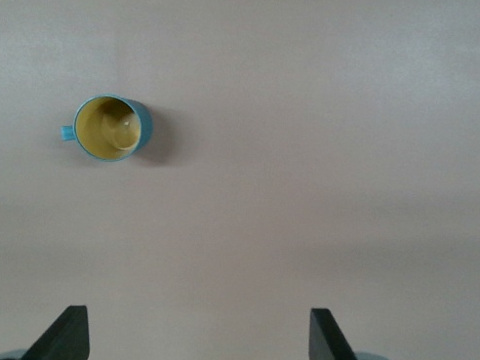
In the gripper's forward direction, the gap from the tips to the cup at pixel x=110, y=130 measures 403 mm.
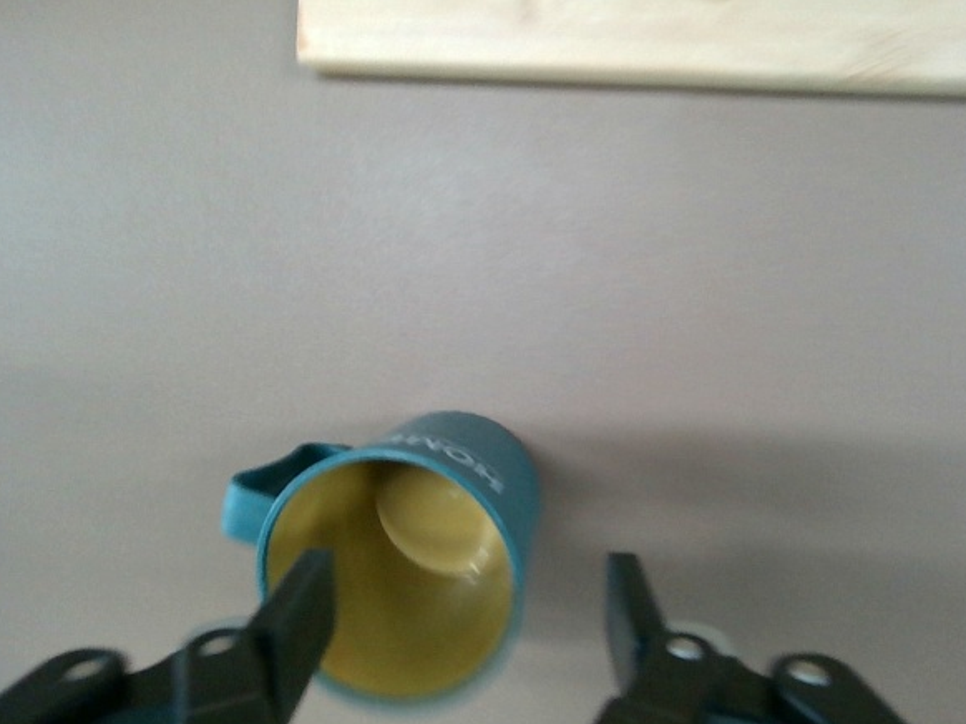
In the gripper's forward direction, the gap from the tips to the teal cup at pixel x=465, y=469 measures 40 mm.
